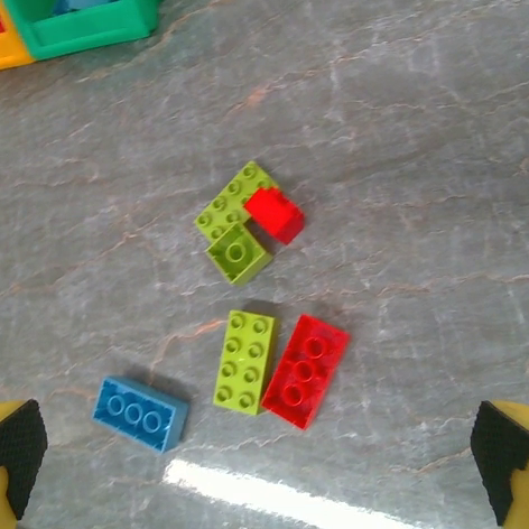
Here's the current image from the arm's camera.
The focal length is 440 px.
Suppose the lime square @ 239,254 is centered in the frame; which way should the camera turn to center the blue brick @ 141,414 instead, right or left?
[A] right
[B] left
[B] left
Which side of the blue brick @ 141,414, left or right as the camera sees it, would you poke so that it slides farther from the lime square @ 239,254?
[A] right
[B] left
[A] right
